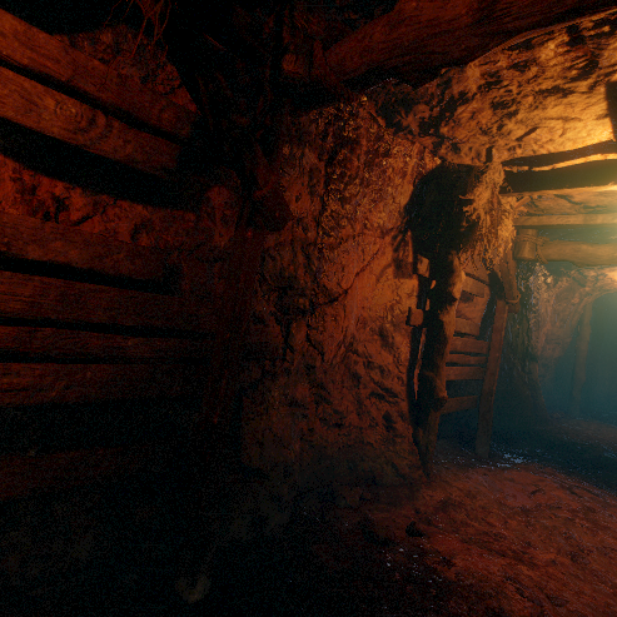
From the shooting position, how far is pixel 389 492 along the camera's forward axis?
524cm

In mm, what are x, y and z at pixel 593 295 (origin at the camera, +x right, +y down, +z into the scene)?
(9629, -460, 14098)

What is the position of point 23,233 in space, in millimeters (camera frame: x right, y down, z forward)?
(-1523, -402, 2042)

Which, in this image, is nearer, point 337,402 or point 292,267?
point 292,267

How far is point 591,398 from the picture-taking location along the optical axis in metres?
17.0

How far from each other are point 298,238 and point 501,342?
5.26 metres

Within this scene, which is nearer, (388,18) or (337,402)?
(388,18)

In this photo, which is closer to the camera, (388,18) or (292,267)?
(388,18)

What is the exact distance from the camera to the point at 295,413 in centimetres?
457

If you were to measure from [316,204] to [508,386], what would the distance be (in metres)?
8.19

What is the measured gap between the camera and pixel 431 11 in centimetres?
218

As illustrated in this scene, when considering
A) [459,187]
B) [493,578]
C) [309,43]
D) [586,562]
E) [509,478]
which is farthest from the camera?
[509,478]

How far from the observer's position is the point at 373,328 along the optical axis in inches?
212

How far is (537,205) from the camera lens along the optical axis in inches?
267

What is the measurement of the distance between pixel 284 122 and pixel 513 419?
31.6ft

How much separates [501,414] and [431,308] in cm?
568

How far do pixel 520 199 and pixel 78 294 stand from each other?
19.2 feet

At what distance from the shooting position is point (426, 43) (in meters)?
2.27

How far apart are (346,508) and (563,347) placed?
13.1 m

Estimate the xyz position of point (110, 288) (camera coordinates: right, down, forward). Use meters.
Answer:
(-1.24, -0.13, 2.44)

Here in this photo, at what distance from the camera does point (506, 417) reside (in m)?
9.99

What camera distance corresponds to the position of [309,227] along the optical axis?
4170 mm

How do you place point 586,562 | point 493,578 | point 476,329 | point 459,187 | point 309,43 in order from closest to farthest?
1. point 309,43
2. point 493,578
3. point 586,562
4. point 459,187
5. point 476,329
